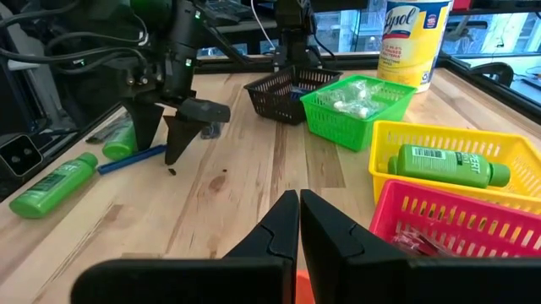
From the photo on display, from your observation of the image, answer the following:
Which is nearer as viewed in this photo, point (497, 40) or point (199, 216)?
point (199, 216)

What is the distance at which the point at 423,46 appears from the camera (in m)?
0.496

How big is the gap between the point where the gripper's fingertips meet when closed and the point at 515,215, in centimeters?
17.0

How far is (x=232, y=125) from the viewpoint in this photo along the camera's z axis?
46.5 centimetres

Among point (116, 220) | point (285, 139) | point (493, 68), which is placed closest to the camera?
point (116, 220)

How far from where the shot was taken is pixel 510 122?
0.429 m

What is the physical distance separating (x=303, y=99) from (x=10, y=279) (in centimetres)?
36.6

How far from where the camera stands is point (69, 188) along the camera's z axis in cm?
31.9

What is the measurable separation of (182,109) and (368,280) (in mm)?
334

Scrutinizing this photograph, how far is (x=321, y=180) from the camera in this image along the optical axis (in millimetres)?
333

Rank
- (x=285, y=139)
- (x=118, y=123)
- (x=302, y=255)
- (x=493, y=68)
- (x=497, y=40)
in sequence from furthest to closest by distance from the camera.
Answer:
(x=497, y=40) → (x=493, y=68) → (x=118, y=123) → (x=285, y=139) → (x=302, y=255)

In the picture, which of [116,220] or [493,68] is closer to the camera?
[116,220]

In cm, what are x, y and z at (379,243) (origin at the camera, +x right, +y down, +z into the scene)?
(2.4, 2.1, 6.3)

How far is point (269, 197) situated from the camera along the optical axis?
12.23 inches

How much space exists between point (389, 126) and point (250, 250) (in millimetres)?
303

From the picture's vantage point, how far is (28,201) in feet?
0.933

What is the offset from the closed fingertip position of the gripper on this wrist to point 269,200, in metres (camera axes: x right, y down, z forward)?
(-0.018, 0.033, 0.197)

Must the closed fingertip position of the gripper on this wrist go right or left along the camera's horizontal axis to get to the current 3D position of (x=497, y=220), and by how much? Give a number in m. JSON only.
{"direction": "right", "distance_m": 0.145}

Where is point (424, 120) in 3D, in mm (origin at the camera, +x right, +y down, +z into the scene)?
(244, -55, 450)

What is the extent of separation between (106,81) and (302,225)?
88.2 cm

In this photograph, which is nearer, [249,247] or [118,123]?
[249,247]

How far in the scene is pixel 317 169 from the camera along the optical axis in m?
0.351

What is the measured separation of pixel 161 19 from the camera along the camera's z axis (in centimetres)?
32.6

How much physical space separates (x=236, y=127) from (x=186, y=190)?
0.160m

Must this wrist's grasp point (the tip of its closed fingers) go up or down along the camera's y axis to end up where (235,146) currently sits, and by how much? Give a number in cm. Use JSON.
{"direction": "up", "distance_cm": 2.9}

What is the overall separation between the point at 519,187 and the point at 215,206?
307mm

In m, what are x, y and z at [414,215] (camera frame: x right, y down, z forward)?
(0.115, 0.052, 0.229)
